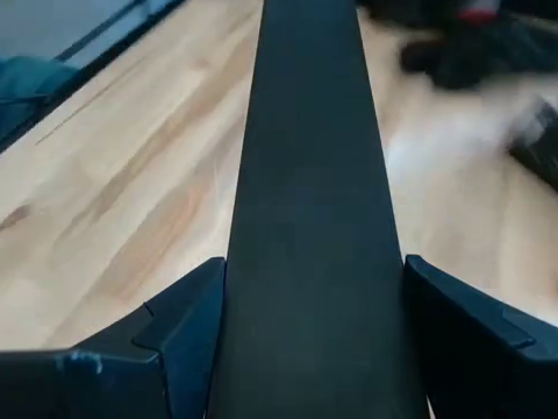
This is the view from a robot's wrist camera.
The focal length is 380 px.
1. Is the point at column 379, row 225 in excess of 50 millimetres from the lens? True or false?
True
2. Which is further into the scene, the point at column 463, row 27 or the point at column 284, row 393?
point at column 463, row 27
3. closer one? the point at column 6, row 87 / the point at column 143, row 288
point at column 143, row 288
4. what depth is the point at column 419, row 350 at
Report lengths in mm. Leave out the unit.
88
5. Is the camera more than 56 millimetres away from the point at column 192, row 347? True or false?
True
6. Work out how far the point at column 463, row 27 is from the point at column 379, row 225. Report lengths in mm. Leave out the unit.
339
